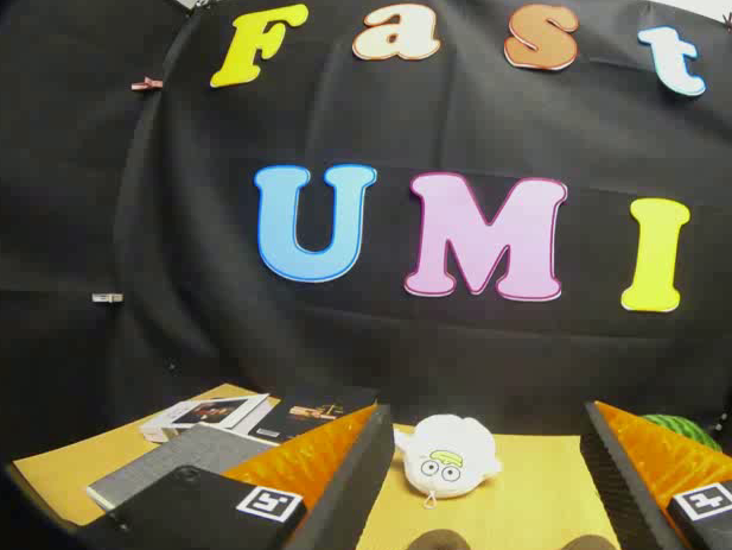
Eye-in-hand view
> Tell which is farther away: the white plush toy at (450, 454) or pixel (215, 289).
pixel (215, 289)
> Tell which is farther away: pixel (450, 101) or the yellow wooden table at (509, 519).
pixel (450, 101)
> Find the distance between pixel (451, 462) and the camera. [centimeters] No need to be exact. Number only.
51
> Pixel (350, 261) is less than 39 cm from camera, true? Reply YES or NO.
NO
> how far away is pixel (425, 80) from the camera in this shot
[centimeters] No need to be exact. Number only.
84
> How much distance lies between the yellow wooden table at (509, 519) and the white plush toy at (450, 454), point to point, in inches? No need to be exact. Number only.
6
